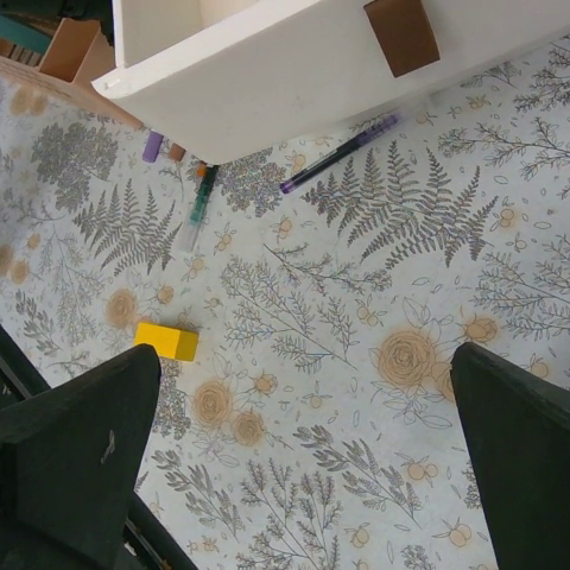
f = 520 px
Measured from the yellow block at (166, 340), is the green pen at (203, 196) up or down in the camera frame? up
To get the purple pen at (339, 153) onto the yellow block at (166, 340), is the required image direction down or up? down
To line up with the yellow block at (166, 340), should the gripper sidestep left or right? left
